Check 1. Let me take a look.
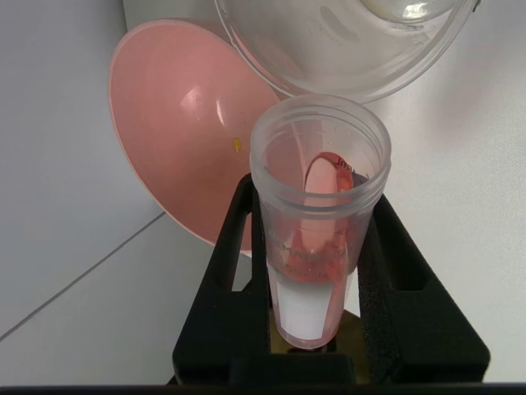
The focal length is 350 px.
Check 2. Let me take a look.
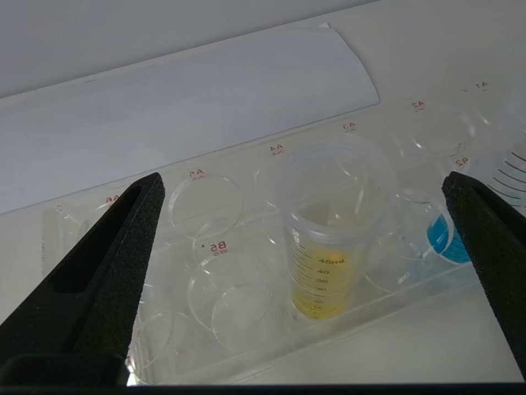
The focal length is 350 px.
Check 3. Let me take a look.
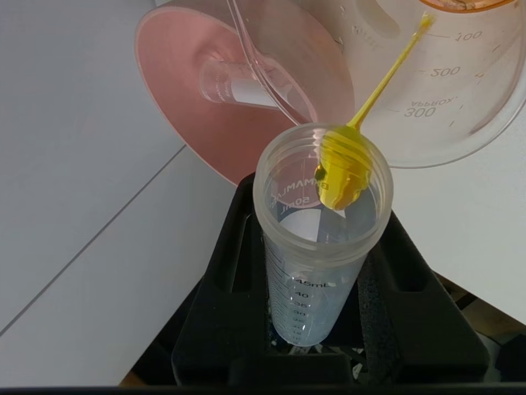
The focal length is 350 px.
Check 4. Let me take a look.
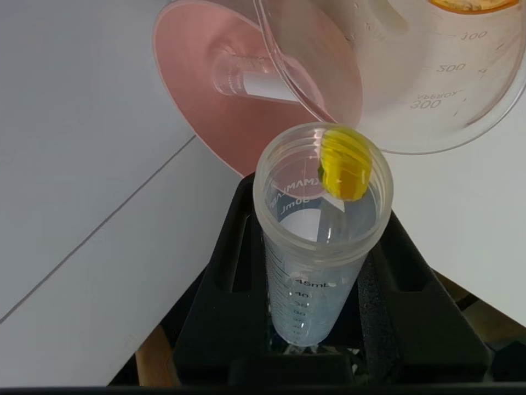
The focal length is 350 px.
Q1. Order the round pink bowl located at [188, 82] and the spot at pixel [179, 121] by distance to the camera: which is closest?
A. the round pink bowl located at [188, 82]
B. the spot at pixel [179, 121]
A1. A. the round pink bowl located at [188, 82]

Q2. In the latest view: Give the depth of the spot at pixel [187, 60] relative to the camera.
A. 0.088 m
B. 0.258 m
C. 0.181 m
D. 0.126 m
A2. B. 0.258 m

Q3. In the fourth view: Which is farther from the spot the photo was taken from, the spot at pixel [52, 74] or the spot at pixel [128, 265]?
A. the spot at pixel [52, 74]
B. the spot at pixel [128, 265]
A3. B. the spot at pixel [128, 265]

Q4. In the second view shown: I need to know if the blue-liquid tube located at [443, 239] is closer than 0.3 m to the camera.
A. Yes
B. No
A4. A. Yes

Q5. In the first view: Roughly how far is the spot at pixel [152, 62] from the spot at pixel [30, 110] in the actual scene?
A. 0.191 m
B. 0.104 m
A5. B. 0.104 m

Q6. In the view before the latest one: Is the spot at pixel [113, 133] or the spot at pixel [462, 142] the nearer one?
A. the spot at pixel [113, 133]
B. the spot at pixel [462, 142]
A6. B. the spot at pixel [462, 142]

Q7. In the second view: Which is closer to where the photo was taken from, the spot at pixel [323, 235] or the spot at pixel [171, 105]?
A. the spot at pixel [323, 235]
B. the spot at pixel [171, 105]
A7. A. the spot at pixel [323, 235]

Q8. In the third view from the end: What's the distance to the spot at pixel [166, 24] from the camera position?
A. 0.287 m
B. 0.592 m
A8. A. 0.287 m

